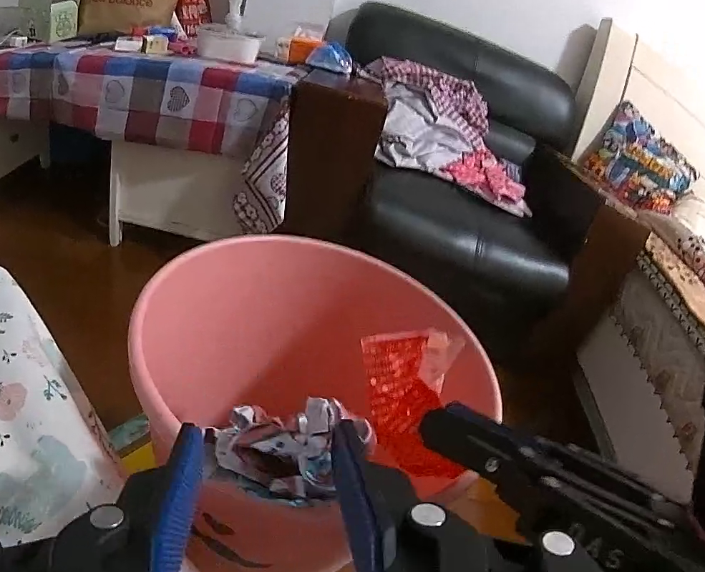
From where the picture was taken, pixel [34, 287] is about 86.6 cm away.
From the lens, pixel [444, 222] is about 94.1 cm away.
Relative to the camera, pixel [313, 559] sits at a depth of 21.5 cm.
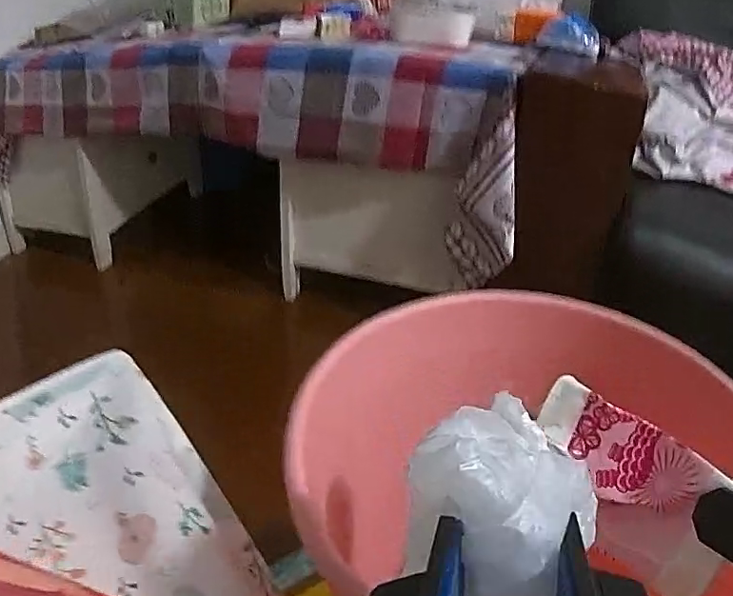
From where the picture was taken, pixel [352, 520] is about 26.7 cm away.
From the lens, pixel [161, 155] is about 147.7 cm away.
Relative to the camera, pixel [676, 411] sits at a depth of 27.8 cm.
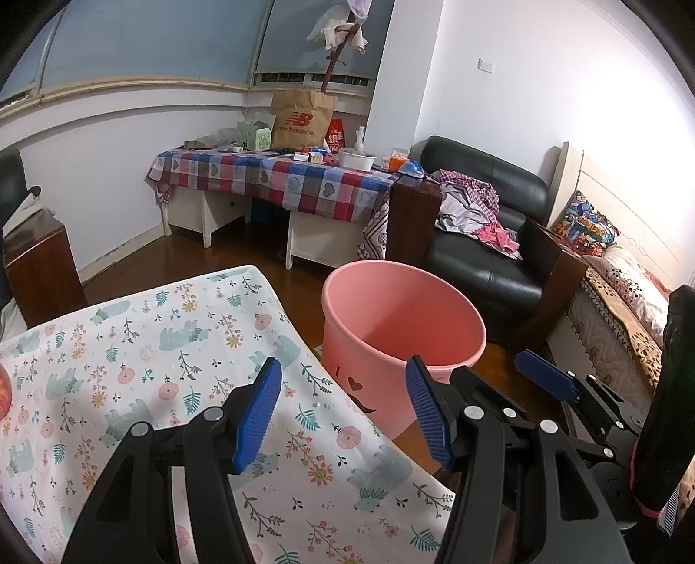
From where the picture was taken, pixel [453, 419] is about 7.3 cm away.
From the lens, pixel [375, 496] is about 17.2 cm away.
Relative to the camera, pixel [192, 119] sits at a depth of 119.8 cm.
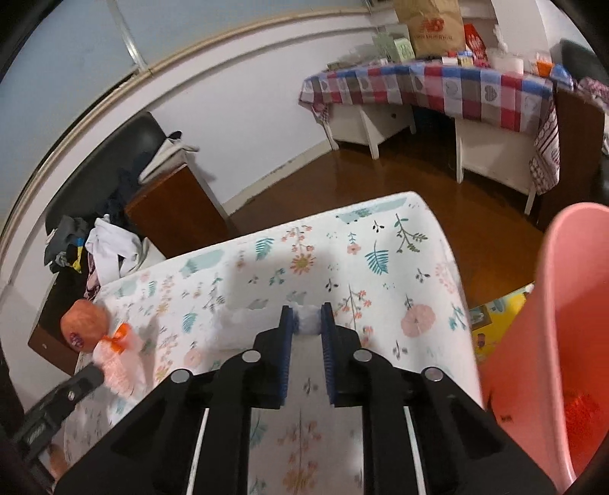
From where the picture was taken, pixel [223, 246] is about 23.7 cm away.
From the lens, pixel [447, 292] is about 12.8 cm away.
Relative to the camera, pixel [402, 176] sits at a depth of 104.1 cm.
